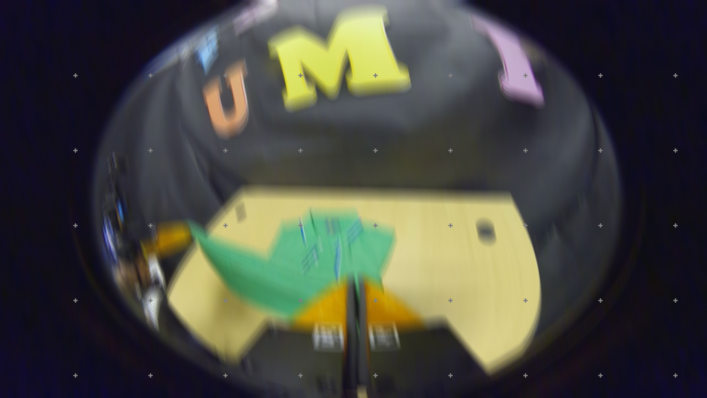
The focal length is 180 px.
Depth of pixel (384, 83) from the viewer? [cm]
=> 31.6
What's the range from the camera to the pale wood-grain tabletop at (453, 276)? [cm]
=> 30.1
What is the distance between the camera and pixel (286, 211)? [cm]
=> 59.0
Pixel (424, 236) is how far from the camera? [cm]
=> 40.7
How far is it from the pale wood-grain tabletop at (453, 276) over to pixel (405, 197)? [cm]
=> 31.8
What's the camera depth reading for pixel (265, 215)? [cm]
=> 59.7
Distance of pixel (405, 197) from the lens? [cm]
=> 54.6
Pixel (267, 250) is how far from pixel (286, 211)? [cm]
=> 18.2
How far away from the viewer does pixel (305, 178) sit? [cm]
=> 60.7
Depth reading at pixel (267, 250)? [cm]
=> 45.7
